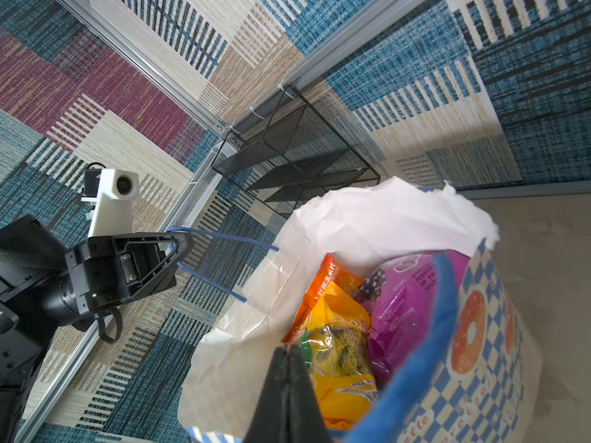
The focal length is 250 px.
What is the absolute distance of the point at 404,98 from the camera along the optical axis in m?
0.448

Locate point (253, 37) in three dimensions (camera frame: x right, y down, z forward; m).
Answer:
(-0.081, -0.326, 0.466)

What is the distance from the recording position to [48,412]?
565 mm

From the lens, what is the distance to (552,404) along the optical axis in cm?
30.9

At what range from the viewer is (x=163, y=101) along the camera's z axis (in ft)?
2.359

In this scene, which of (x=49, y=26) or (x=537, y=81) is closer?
(x=537, y=81)

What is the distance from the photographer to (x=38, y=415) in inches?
21.91

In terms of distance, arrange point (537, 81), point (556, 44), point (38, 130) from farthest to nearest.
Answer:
point (38, 130)
point (537, 81)
point (556, 44)

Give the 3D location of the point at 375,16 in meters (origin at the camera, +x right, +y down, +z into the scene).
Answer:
(0.099, -0.239, 0.312)

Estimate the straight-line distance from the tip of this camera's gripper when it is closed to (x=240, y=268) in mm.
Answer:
795

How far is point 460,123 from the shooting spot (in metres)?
0.441

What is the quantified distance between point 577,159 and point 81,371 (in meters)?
1.102

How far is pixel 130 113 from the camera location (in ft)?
2.205

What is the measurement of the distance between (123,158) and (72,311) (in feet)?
1.734

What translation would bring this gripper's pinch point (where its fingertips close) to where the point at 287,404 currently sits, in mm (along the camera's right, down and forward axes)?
(3, -4, -28)

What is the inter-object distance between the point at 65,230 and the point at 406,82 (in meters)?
0.811

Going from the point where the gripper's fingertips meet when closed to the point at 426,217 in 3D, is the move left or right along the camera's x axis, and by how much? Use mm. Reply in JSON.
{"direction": "right", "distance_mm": 111}

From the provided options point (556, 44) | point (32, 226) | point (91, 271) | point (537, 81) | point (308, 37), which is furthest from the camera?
point (308, 37)

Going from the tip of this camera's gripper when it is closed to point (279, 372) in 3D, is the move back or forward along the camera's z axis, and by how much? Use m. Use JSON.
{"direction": "back", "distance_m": 0.017}

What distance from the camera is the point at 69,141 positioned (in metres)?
0.597

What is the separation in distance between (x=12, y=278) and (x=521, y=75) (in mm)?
648

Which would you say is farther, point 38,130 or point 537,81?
point 38,130

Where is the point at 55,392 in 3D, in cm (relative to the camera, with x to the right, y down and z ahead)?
(-57.1, 38.2, 57.2)

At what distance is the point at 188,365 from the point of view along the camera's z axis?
768 mm

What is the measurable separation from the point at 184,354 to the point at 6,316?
1.936ft

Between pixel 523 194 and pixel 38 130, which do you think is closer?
pixel 523 194

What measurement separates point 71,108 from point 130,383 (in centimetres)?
70.1
